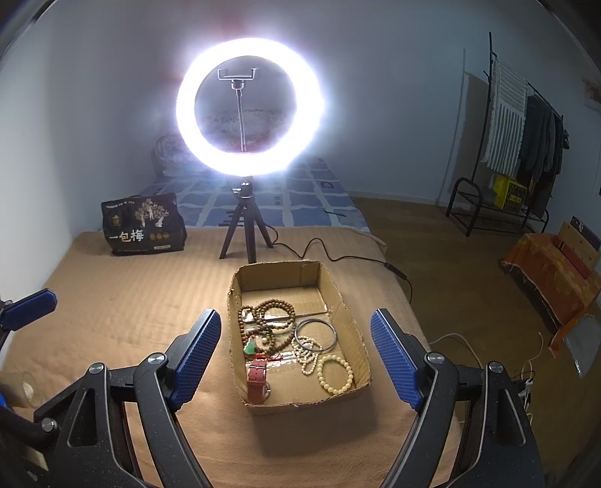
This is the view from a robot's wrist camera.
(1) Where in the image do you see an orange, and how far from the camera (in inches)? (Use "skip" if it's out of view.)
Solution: skip
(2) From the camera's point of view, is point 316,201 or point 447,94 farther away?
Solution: point 447,94
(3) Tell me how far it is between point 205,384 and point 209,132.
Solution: 16.7 inches
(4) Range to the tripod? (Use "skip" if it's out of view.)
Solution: 18.1 inches
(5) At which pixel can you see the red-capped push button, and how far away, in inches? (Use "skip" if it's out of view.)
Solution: skip
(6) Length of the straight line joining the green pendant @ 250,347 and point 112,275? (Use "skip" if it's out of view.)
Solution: 16.3 inches
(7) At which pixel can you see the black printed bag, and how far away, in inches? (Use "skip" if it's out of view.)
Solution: 145,225, 19.6 inches
